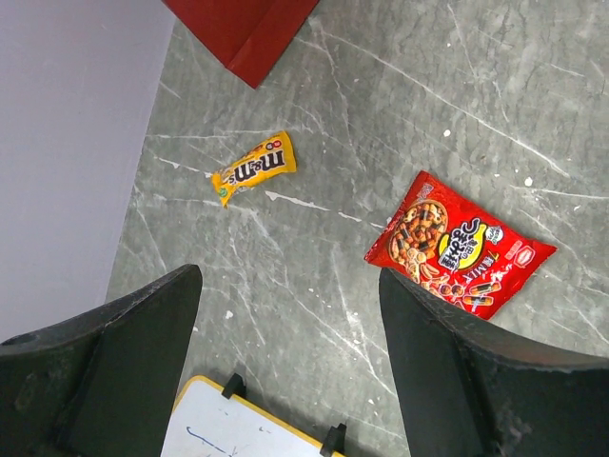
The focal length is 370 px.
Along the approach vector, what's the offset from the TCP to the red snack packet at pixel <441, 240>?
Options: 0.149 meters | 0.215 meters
0.149 meters

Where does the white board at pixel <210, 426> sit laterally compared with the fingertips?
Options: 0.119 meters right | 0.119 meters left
0.119 meters left

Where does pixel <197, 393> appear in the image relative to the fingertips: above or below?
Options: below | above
below

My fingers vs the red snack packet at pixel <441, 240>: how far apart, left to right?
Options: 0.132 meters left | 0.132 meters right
0.132 meters right

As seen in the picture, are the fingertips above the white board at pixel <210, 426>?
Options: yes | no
yes

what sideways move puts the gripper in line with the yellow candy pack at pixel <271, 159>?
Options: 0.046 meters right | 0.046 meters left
0.046 meters left

